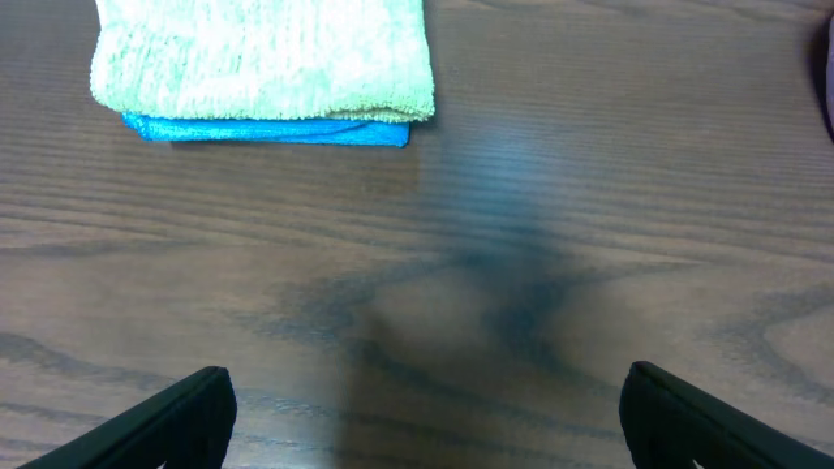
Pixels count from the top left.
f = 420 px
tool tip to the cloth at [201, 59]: 18.6 cm
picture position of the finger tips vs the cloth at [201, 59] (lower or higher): lower
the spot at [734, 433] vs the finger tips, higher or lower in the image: lower
